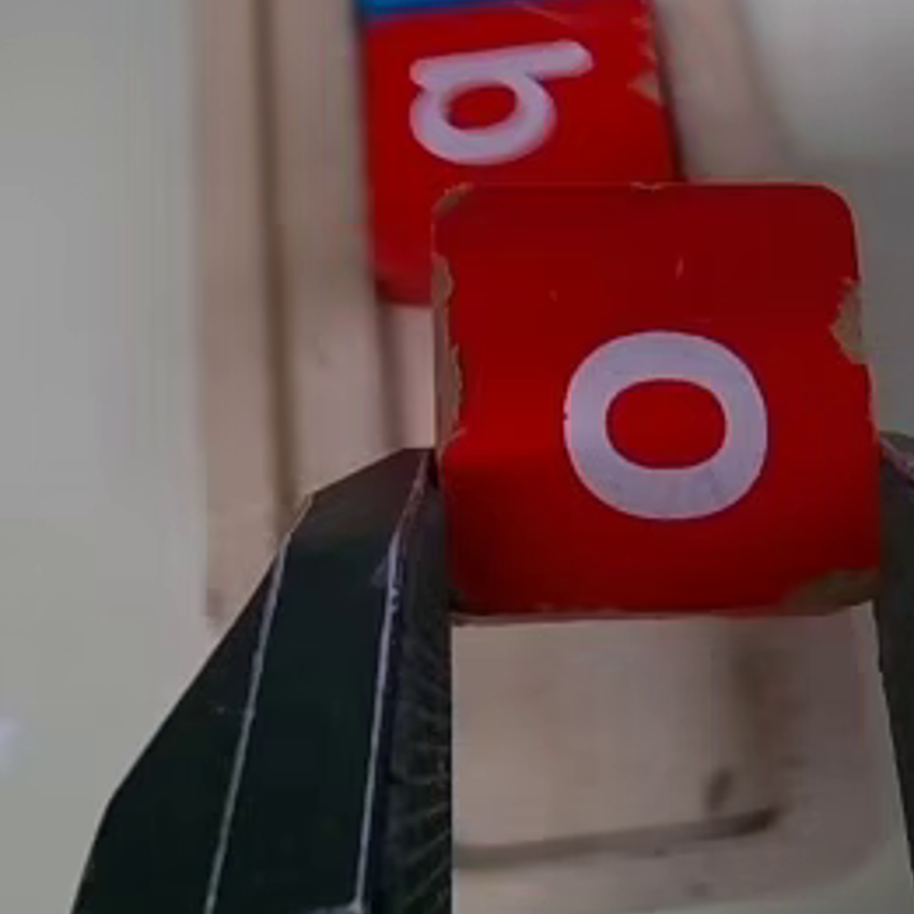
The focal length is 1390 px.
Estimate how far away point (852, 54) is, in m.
0.150
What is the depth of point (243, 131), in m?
0.153
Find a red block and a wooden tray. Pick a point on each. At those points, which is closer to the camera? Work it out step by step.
Red block: pixel (656, 383), depth ≈ 9.9 cm
Wooden tray: pixel (649, 761), depth ≈ 12.6 cm
Comparison: 9.9 < 12.6
Closer: red block
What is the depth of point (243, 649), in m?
0.071
